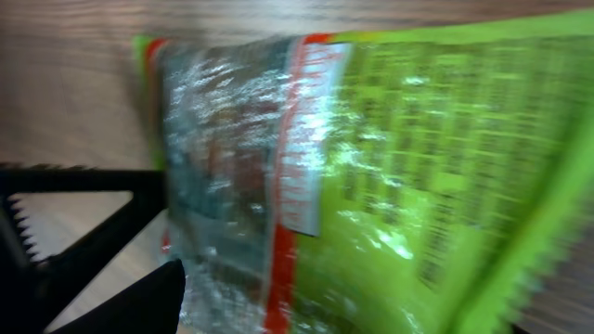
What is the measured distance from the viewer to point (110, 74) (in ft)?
0.54

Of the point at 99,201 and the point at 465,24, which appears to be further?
the point at 99,201

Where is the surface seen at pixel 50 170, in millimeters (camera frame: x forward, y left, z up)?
(110, 90, -1)

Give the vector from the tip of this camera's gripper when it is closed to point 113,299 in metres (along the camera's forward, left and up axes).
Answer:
(-0.027, 0.041, 0.005)

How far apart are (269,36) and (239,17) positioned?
16 mm

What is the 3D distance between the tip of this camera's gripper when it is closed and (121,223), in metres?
0.08

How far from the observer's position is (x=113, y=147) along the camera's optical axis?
0.18 meters

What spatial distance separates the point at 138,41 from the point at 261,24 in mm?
76

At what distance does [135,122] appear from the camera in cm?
16.3

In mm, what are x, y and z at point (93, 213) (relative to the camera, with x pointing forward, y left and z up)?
(218, 147, -35)

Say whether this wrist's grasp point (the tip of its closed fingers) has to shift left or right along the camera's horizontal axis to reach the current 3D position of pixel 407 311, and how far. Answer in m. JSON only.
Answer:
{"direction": "right", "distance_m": 0.029}

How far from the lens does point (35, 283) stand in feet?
0.34

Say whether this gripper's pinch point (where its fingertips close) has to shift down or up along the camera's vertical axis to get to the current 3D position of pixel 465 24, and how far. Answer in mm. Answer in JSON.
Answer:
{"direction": "up", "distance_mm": 70}

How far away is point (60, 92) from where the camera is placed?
0.663 ft

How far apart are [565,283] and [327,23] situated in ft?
0.32

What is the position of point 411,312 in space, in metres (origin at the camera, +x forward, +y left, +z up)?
(0.076, -0.030, -0.037)

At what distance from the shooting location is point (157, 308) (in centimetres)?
7.6

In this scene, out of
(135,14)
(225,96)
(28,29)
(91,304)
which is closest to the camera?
(225,96)

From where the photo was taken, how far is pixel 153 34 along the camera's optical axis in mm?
139

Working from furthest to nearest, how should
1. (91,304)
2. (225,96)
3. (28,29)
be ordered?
(91,304) > (28,29) > (225,96)

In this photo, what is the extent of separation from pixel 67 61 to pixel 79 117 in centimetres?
3.5

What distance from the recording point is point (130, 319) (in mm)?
65

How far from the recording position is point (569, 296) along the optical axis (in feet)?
0.25

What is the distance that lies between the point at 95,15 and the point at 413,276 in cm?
19.5

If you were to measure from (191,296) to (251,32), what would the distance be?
0.11 m

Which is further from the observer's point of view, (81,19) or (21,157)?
(21,157)

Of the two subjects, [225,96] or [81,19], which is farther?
[81,19]
